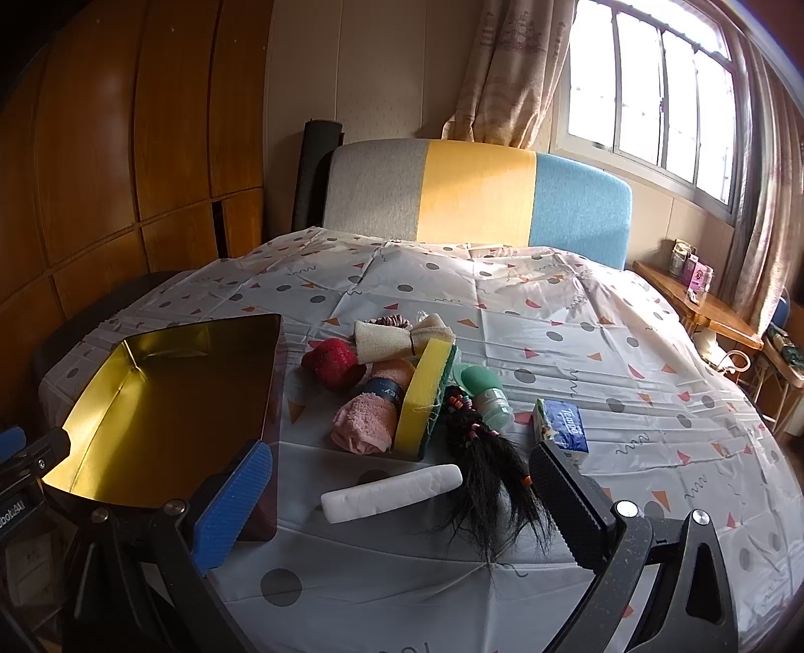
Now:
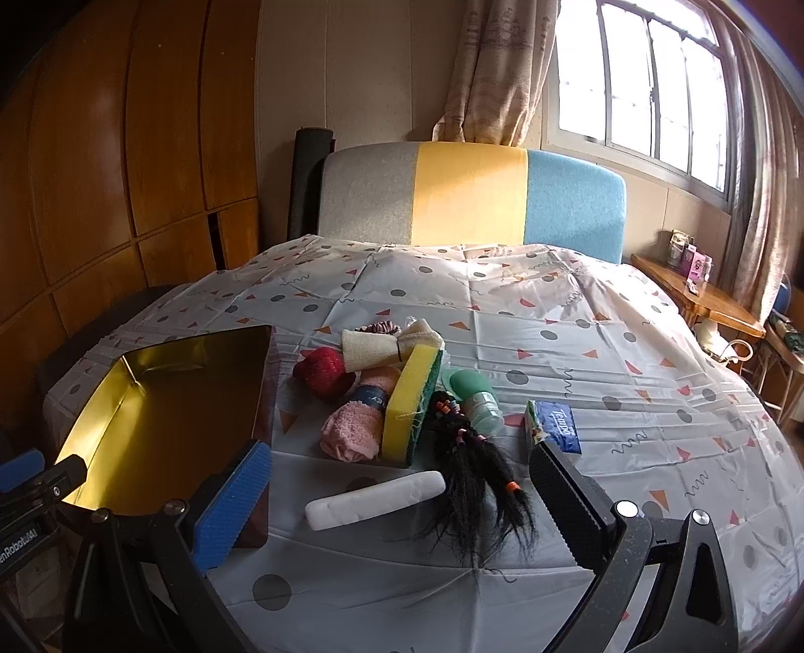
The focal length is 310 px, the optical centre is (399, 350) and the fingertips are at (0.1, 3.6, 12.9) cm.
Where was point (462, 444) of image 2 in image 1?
[477, 438]
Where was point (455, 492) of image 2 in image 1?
[473, 485]
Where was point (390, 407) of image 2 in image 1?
[407, 399]
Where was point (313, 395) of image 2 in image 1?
[322, 385]
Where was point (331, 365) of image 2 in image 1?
[342, 357]
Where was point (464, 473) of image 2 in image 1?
[482, 467]
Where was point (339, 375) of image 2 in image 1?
[350, 367]
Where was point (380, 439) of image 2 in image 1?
[393, 432]
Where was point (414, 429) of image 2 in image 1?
[430, 422]
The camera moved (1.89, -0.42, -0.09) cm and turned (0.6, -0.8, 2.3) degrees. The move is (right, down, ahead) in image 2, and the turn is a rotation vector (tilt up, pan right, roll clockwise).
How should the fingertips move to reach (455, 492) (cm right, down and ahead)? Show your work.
Same point in image 1: (473, 485)
Lens distortion: too large to triangulate
Depth: about 19.5 cm
Right of the camera: about 3.8 cm
Down from the camera: about 9.7 cm
From the fingertips = (right, down, depth) - fingertips = (3.8, 9.7, 19.5) - (0.1, 3.6, 12.9) = (3.7, 6.1, 6.6) cm
Is that point where the fingertips would close? no
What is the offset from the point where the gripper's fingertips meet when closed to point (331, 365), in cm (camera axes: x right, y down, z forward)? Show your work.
Same point in image 1: (342, 357)
Lens distortion: small
Without the rotation = (342, 357) rotated by (-0.6, 0.8, -2.3) degrees = (347, 362)
Disparity in x = 347 - 331 = 16 px
Pixels from centre = 347 - 399 = -52 px
Depth = (focal length * move right - pixels from centre * move ahead) / disparity = (310 * 1.89 - (-52) * (-0.09)) / 16 = (585.9 - 4.68) / 16 = 581.22 / 16 = 36.3 cm
Right of the camera = (x - centre x) * depth / focal length = (331 - 399) * 36.3 / 310 = -8.0 cm
Down from the camera = (y - centre y) * depth / focal length = (365 - 350) * 36.3 / 310 = 1.8 cm
From the fingertips = (right, down, depth) - fingertips = (-8.0, 1.8, 36.3) - (0.1, 3.6, 12.9) = (-8.1, -1.8, 23.4) cm
Is that point where the fingertips would close? no
